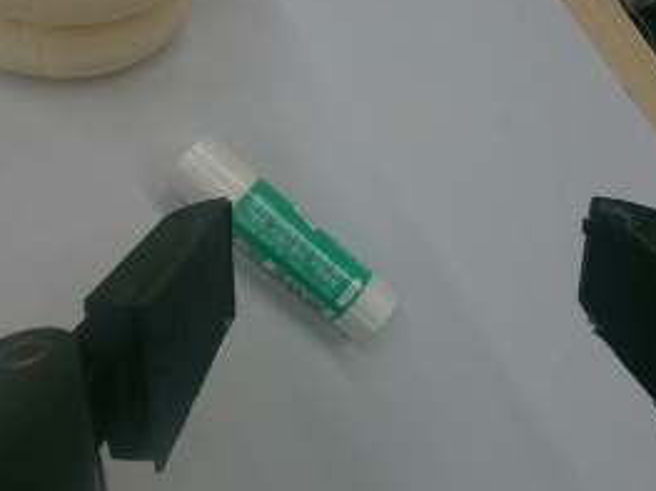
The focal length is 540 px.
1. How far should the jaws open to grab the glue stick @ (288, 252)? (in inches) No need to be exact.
Roughly 1 inch.
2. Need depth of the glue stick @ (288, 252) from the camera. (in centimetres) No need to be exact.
Around 20 centimetres.
